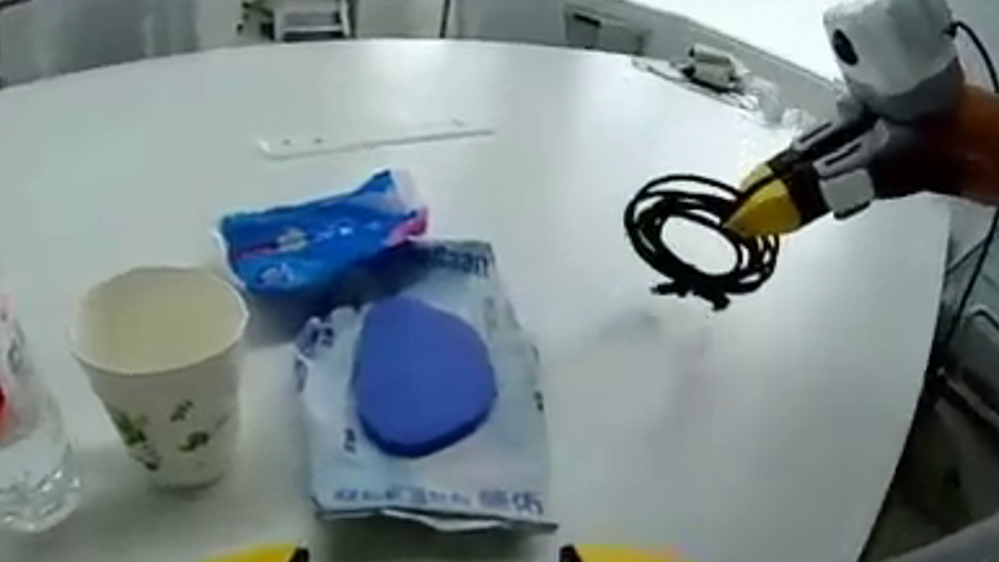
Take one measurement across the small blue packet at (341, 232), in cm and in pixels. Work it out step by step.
Actual span ≈ 12.7 cm
Endpoints: (231, 263), (425, 209)
Span in the image = sqrt((425 - 231)^2 + (263 - 209)^2) = 201 px
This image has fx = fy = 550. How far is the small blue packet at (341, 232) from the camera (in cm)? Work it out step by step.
Depth = focal length * actual span / span in the image = 550 * 12.7 / 201 = 34.8 cm
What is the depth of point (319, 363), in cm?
28.4
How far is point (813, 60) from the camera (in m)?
1.857
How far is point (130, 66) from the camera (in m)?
0.809
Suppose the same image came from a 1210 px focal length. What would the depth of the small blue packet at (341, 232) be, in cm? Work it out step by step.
Depth = focal length * actual span / span in the image = 1210 * 12.7 / 201 = 76.5 cm
